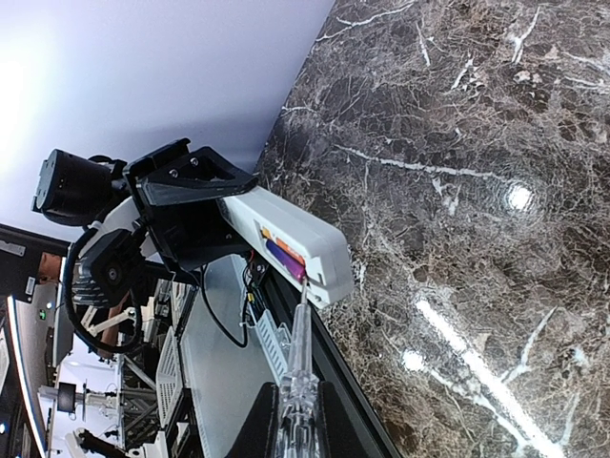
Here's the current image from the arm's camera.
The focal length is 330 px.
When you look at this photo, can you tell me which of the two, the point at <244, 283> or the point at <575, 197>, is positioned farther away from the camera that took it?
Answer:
The point at <244, 283>.
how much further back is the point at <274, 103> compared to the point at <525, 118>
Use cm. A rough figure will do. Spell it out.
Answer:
Forty-six centimetres.
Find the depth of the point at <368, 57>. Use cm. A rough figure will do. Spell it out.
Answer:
Forty-two centimetres.
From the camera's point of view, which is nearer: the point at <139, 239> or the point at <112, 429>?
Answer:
The point at <139, 239>.
